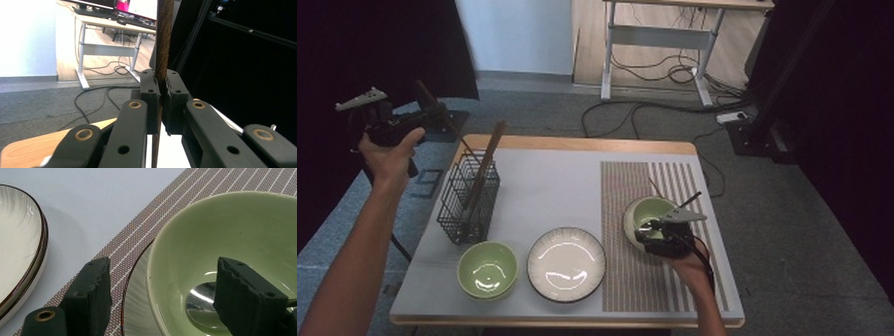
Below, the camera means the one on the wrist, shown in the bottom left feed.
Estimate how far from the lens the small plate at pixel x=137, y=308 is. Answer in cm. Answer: 14.9cm
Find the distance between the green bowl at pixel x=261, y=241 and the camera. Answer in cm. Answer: 16.1cm
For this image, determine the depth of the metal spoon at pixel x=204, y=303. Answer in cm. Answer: 15.5cm
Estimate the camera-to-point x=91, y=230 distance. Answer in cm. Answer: 23.5cm
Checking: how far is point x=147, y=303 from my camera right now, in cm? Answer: 15.5cm
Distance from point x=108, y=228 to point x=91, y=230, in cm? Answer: 1.9cm
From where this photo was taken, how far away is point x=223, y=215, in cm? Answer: 15.2cm
